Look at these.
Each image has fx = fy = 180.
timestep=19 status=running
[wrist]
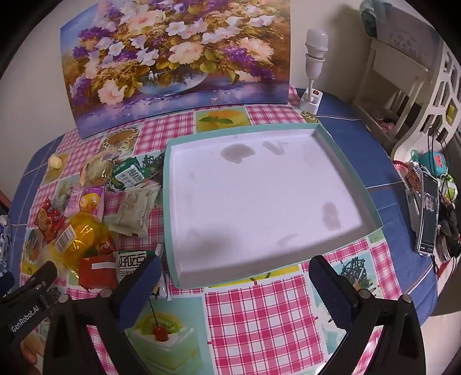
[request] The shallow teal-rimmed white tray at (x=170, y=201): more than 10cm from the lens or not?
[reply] yes
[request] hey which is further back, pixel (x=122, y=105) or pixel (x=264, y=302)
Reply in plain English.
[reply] Of the two, pixel (x=122, y=105) and pixel (x=264, y=302), the farther is pixel (x=122, y=105).
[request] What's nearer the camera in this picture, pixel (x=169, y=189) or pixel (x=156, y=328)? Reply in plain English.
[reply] Looking at pixel (x=169, y=189) and pixel (x=156, y=328), the camera sits closer to pixel (x=156, y=328).
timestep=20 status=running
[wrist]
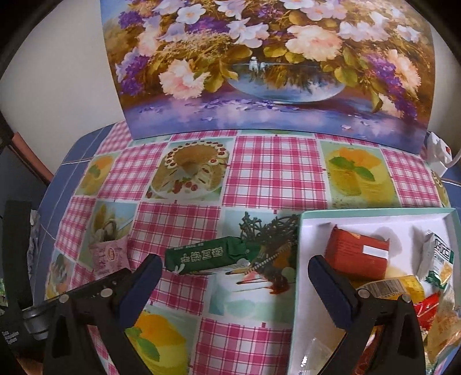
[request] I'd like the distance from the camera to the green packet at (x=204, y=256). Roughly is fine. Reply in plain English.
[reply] Measured from the camera, the green packet at (x=204, y=256) is 14cm away.
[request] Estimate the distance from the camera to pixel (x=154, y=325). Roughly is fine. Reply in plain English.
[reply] From the viewpoint of this photo, pixel (x=154, y=325) is 15cm away.
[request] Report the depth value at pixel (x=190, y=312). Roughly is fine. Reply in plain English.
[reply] The distance between the camera and pixel (x=190, y=312) comes out to 15cm.
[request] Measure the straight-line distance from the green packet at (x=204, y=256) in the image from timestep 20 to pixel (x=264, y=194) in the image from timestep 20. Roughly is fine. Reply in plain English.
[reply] Measured point to point, the green packet at (x=204, y=256) in the image from timestep 20 and pixel (x=264, y=194) in the image from timestep 20 are 10cm apart.
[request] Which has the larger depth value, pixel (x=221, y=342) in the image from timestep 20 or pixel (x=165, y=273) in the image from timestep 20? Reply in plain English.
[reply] Between pixel (x=221, y=342) in the image from timestep 20 and pixel (x=165, y=273) in the image from timestep 20, the more distant from the lens is pixel (x=165, y=273) in the image from timestep 20.
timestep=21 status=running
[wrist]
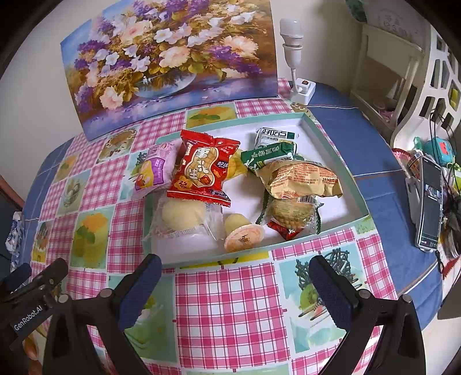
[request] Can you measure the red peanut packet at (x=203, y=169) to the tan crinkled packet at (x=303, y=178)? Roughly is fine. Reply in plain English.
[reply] The real-world distance between the red peanut packet at (x=203, y=169) and the tan crinkled packet at (x=303, y=178) is approximately 11cm.
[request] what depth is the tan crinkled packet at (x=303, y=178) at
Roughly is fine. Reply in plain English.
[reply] The tan crinkled packet at (x=303, y=178) lies at roughly 18cm from the camera.
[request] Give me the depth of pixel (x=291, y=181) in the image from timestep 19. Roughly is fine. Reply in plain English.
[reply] Looking through the camera, pixel (x=291, y=181) in the image from timestep 19 is about 26cm away.
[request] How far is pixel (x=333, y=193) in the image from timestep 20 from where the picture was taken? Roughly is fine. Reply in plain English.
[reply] The image puts pixel (x=333, y=193) in the image from timestep 20 at a depth of 19cm.
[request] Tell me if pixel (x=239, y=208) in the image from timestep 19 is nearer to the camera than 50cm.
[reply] yes
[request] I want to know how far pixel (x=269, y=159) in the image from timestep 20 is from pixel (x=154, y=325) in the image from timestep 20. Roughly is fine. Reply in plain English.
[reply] Measured point to point, pixel (x=269, y=159) in the image from timestep 20 and pixel (x=154, y=325) in the image from timestep 20 are 25cm apart.
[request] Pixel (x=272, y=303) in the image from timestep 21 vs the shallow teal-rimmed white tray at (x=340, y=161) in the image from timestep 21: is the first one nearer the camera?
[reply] yes
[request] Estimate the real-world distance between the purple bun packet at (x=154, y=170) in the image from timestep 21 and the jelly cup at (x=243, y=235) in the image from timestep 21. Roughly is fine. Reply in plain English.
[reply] As the crow flies, the purple bun packet at (x=154, y=170) in the image from timestep 21 to the jelly cup at (x=243, y=235) in the image from timestep 21 is 14cm.
